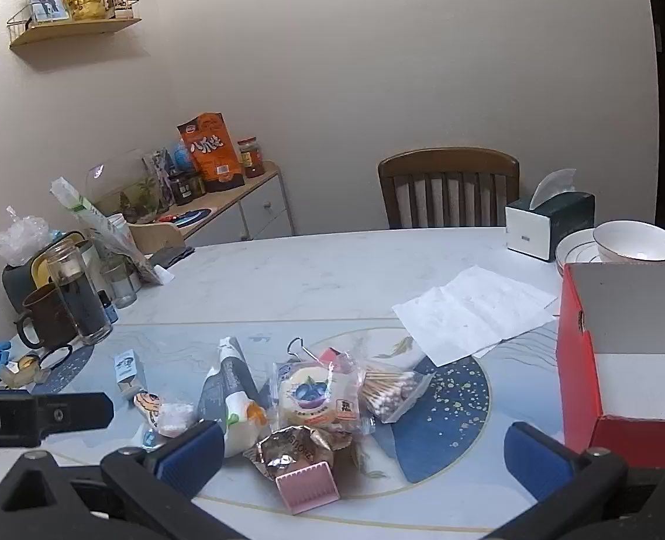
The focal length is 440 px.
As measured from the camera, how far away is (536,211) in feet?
1.95

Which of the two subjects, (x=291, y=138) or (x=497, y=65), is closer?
(x=497, y=65)

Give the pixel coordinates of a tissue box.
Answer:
(548, 223)

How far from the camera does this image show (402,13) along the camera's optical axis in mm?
1175

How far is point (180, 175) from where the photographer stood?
1.34m

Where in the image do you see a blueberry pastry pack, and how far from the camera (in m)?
(312, 393), 0.380 m

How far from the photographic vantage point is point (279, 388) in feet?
1.34

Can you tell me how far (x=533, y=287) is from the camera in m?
0.55

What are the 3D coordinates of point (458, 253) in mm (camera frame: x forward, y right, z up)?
(688, 204, 29)

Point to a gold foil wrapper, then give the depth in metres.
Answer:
(294, 445), 0.320 metres

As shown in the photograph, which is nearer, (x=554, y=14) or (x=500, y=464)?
(x=500, y=464)

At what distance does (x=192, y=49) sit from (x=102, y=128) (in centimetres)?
48.1

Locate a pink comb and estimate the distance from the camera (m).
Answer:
(309, 486), 0.310 m

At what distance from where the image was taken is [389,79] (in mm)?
1287

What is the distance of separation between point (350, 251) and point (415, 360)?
0.34m

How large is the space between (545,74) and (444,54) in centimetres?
31.5

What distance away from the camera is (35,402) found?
0.516ft

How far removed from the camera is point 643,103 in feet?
3.42

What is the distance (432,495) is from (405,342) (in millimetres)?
217

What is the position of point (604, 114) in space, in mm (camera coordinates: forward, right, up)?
(1110, 828, 519)

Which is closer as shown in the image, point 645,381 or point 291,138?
point 645,381
